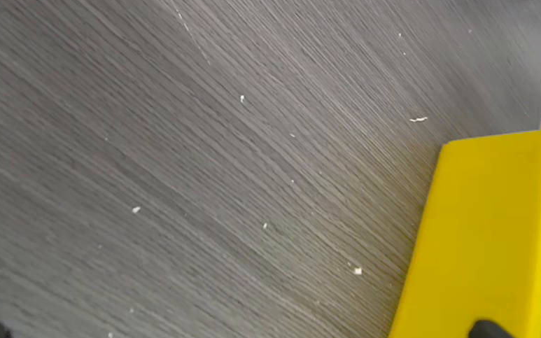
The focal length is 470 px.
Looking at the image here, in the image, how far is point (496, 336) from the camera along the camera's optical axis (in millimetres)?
98

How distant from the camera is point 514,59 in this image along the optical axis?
0.48 metres

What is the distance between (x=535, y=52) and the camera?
523mm

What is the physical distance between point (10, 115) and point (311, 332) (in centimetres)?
16.9

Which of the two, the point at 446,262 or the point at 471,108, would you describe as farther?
the point at 471,108

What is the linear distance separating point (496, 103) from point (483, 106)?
29 millimetres

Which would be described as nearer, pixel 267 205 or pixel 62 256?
pixel 62 256

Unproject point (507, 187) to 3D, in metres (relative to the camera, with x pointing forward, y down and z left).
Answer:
(0.292, 0.007, -0.134)

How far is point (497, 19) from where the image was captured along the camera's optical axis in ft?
1.51

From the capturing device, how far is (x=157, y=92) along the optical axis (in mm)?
193

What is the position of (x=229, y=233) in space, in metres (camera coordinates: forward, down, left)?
(0.215, 0.026, 0.019)

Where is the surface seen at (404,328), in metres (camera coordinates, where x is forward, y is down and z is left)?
(0.285, 0.079, -0.071)

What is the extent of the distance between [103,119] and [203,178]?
0.05 meters

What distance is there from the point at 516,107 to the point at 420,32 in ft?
0.55

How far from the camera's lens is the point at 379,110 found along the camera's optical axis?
306mm

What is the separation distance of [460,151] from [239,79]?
18.1 centimetres

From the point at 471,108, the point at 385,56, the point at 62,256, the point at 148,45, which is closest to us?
the point at 62,256

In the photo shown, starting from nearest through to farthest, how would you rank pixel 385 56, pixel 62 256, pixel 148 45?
pixel 62 256 → pixel 148 45 → pixel 385 56

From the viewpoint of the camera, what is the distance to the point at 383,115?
0.31 meters

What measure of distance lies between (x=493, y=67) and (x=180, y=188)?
1.151ft

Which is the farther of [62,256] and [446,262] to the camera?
[446,262]

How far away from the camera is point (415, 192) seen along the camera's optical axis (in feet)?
1.07

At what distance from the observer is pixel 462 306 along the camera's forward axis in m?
0.27
